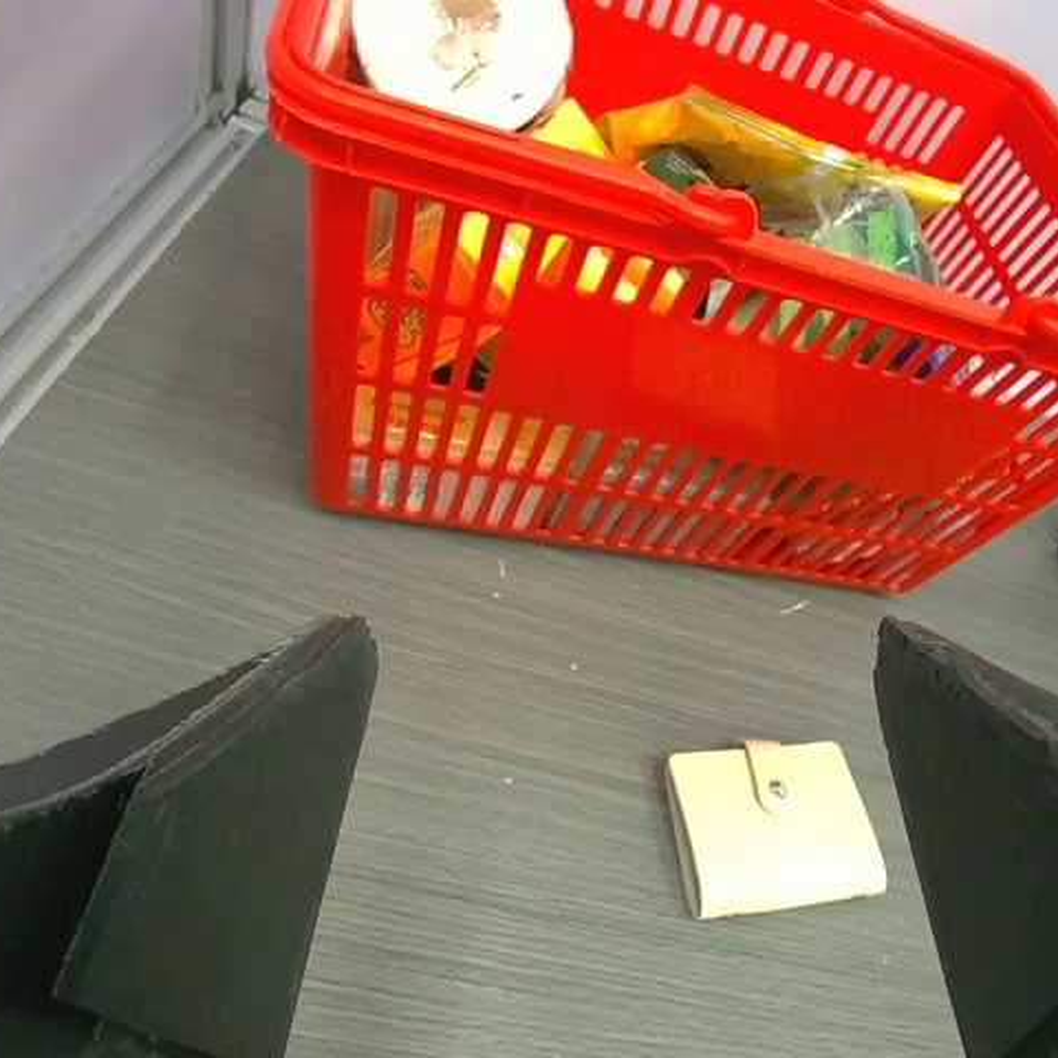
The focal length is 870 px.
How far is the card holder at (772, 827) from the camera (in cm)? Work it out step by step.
Real size ≈ 7.9 cm
Opposite edges: (762, 741), (788, 908)
Size in the image = √((788 − 762)² + (908 − 741)²) = 169 px
Distance from the camera = focal length × real size ÷ size in the image = 870 × 7.9 ÷ 169 = 40.7 cm
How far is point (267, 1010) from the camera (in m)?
0.107
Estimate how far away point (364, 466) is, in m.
0.414
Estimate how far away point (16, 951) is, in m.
0.064
